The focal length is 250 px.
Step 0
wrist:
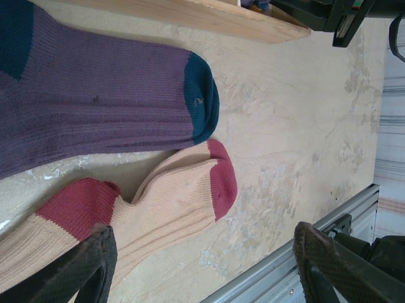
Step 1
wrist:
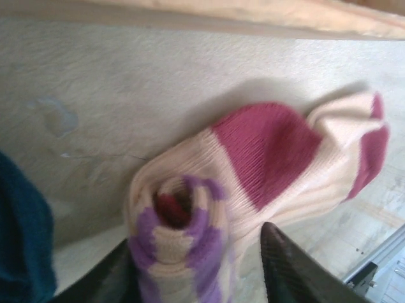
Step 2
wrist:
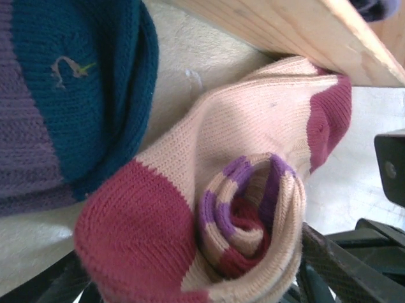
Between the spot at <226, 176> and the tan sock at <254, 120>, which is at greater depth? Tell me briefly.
The farther one is the tan sock at <254, 120>.
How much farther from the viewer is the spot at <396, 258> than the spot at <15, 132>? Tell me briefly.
It's 0.056 m farther away.
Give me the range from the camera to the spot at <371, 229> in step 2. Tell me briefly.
Estimated at 0.149 m.
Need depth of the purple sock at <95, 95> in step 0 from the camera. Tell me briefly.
0.167 m or so.
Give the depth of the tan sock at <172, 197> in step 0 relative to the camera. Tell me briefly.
Its depth is about 0.228 m.
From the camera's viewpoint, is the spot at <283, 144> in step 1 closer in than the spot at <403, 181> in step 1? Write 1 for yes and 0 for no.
1
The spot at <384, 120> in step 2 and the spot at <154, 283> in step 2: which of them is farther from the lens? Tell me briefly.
The farther one is the spot at <384, 120> in step 2.
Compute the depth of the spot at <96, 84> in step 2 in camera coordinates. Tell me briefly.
Looks like 0.066 m.
